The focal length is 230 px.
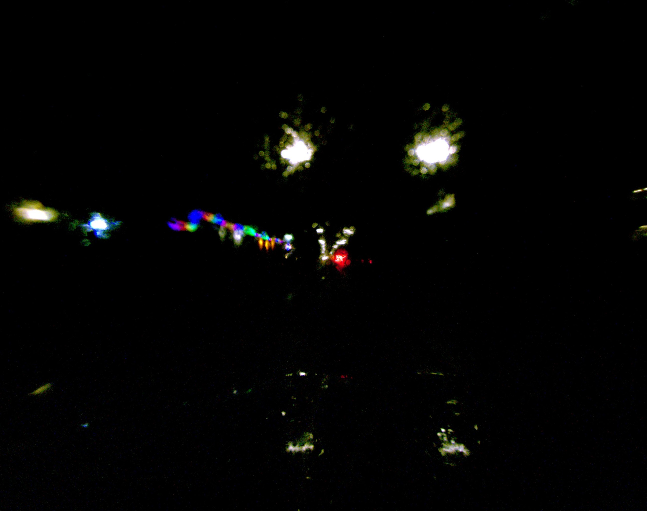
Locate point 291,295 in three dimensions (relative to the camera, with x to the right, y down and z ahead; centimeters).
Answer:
(-144, 163, 980)

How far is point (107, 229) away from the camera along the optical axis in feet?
84.3

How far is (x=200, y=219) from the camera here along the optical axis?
18844 millimetres

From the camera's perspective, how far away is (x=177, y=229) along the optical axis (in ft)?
54.8

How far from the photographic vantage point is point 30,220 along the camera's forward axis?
8.77m

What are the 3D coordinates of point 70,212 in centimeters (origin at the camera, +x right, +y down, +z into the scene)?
(-1163, -207, 1039)

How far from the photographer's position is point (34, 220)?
8.82m

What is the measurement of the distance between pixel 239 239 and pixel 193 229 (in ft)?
29.2

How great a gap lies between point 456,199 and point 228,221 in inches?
1461

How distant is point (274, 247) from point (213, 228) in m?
23.8

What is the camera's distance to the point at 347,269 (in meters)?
28.8

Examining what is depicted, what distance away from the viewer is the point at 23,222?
8784 mm

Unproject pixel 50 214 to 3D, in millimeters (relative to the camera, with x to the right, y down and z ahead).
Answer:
(-11839, -1875, 9797)

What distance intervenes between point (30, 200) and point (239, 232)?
18.3 metres

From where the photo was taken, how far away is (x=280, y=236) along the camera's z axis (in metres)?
49.0

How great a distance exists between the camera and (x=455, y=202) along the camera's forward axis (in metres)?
39.8
